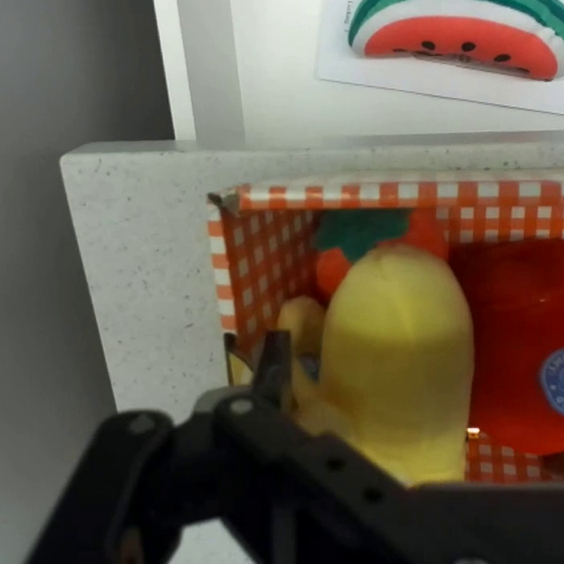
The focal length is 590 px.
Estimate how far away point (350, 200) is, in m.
0.16
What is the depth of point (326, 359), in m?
0.19
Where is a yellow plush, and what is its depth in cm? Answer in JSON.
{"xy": [390, 394], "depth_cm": 17.9}
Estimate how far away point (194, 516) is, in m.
0.12
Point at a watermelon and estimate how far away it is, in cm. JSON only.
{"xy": [500, 29], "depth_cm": 32.6}
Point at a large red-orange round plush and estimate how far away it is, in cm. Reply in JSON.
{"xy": [550, 290], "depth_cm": 20.4}
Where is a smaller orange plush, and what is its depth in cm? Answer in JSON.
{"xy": [362, 229], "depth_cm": 21.9}
